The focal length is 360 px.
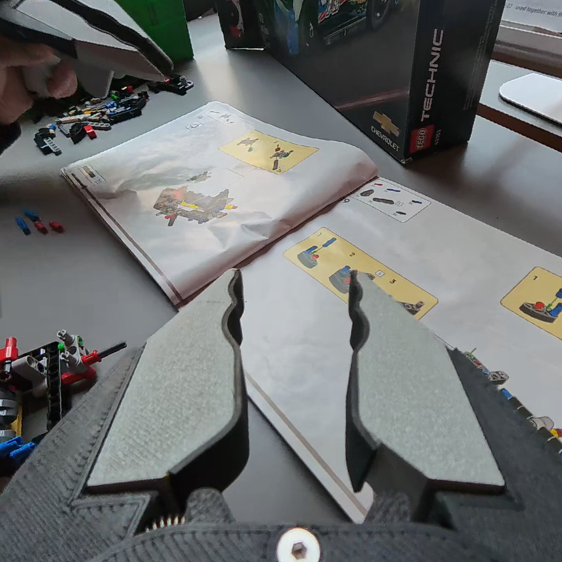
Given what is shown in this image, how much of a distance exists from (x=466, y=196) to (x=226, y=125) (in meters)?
0.27

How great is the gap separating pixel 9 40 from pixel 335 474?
1.276ft

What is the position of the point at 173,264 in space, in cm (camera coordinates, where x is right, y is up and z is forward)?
(-7.2, 1.0, 24.3)

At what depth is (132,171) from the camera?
366 millimetres

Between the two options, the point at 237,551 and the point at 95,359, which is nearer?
the point at 237,551

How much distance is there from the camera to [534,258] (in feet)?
0.70

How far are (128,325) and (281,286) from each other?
10.3cm

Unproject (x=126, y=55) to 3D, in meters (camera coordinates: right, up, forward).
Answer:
(-0.122, 0.178, 0.304)

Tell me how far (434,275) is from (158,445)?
193 millimetres

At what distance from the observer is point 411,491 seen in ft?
0.20

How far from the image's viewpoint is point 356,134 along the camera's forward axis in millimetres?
355

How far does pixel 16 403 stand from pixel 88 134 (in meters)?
0.35

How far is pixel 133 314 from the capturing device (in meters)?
0.24

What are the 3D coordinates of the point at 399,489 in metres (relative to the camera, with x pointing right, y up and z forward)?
(0.022, -0.039, 0.063)

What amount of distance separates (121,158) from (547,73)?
15.04 inches

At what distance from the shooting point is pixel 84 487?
6.1 cm

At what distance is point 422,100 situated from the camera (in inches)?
10.69

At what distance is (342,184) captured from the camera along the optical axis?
0.28m

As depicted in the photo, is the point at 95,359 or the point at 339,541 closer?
the point at 339,541

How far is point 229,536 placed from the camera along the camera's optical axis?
0.05 m
